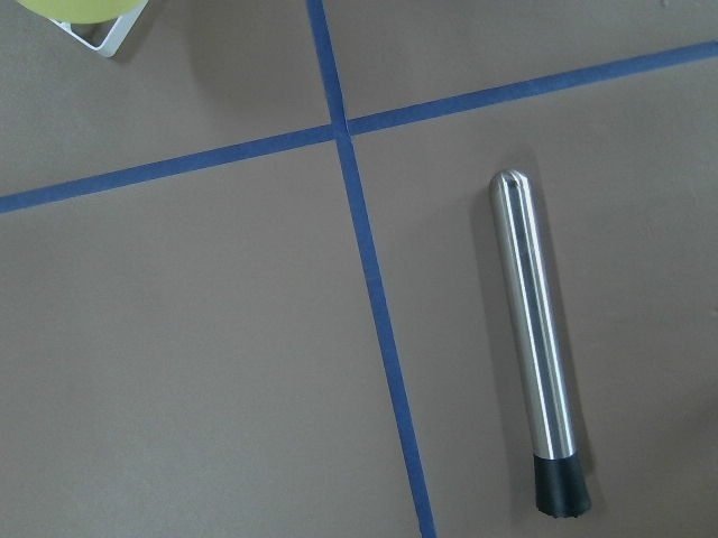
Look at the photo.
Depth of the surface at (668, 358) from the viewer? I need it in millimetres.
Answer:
327 mm
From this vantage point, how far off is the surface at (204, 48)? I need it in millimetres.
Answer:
315 mm
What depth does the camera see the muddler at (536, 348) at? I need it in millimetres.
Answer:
312 mm
